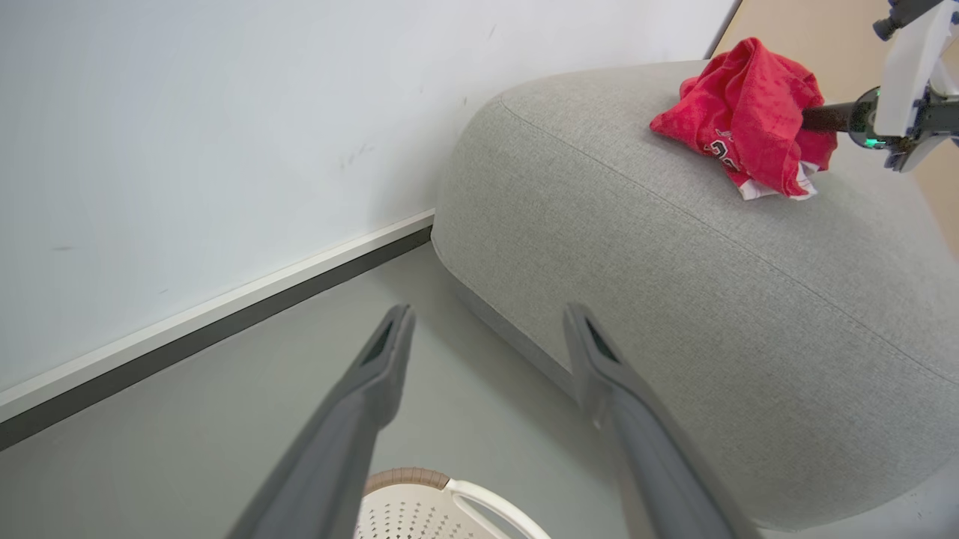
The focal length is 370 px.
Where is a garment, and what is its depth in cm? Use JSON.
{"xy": [734, 118], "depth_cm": 29.5}
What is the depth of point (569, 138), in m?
0.364
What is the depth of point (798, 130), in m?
0.279
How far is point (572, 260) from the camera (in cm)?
37.2
